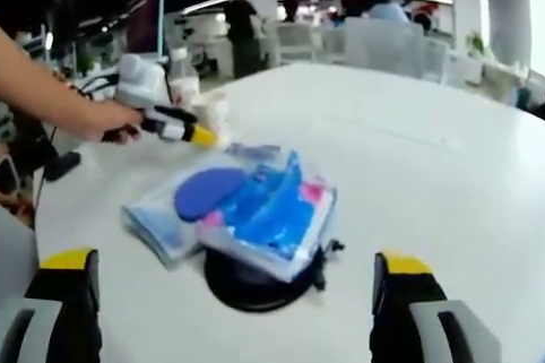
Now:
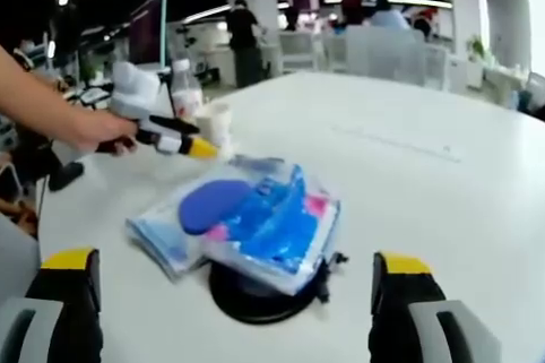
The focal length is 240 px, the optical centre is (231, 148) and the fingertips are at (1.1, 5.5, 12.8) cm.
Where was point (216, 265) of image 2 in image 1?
[211, 252]
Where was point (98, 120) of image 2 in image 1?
[105, 110]
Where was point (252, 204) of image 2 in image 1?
[248, 190]
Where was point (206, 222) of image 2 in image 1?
[202, 209]
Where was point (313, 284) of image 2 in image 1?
[309, 271]
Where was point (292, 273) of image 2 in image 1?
[288, 259]
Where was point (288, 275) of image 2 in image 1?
[283, 262]
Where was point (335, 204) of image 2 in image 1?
[331, 191]
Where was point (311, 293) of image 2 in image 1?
[307, 280]
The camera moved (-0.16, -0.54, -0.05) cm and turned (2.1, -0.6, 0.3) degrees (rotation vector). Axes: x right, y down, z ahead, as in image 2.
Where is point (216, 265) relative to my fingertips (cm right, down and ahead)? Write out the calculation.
In image 1: (211, 252)
Lens distortion: small
Without the rotation = (211, 252) rotated by (-2.1, 0.6, -0.3) degrees = (214, 263)
Parallax in x = 214 − 216 = -2 px, too small to triangulate
Estimated depth ≈ 22.2 cm
Right of the camera ≈ -1.6 cm
Down from the camera ≈ 11.8 cm
Offset = (right, down, depth) − fingertips = (-1.6, 11.8, 22.2) − (1.1, 5.5, 12.8) = (-2.7, 6.3, 9.4) cm
Is that point where the fingertips would close? no
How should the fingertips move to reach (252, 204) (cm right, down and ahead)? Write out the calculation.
In image 1: (248, 190)
Lens distortion: small
Without the rotation = (248, 190) rotated by (-2.1, 0.6, -0.3) degrees = (251, 199)
Parallax in y = 199 − 204 = -5 px, too small to triangulate
Estimated depth ≈ 26.4 cm
Right of the camera = (x − centre x) × depth / focal length = (252 − 231) × 26.4 / 240 = 2.3 cm
Down from the camera = (y − centre y) × depth / focal length = (204 − 148) × 26.4 / 240 = 6.2 cm
Offset = (right, down, depth) − fingertips = (2.3, 6.2, 26.4) − (1.1, 5.5, 12.8) = (1.2, 0.7, 13.6) cm
Is that point where the fingertips would close? no
